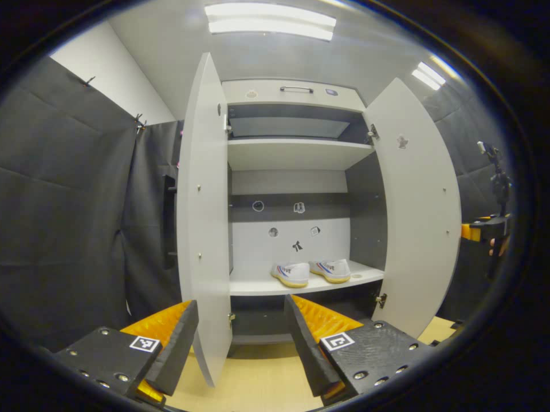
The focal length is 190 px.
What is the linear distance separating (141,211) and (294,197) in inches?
36.58

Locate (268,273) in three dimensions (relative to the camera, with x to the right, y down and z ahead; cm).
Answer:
(-1.6, 28.2, 64.0)

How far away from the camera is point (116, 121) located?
0.74m

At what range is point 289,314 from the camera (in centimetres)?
13.4

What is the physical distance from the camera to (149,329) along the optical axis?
0.241ft

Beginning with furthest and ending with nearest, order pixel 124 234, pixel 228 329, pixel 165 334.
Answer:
pixel 124 234, pixel 228 329, pixel 165 334

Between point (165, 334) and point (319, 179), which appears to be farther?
point (319, 179)

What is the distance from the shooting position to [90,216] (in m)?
0.56

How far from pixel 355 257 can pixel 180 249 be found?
726 millimetres

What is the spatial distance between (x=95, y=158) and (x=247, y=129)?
0.85 meters

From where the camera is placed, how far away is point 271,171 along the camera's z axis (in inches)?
30.58

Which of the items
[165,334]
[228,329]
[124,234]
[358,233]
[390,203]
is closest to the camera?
[165,334]

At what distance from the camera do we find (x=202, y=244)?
236 mm

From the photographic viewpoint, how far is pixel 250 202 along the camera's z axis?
749 mm

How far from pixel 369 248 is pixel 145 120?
1.85 meters

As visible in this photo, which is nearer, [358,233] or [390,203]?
[390,203]

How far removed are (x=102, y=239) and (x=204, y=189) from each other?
2.978ft

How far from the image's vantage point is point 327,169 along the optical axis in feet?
2.59

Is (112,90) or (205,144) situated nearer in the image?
(205,144)

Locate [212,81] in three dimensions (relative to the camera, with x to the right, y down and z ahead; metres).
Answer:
(-0.121, -0.321, 0.306)

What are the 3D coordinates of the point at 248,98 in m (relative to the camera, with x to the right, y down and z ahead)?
(-0.070, -0.411, 0.517)

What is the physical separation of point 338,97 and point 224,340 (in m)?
0.93

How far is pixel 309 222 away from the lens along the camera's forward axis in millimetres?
770
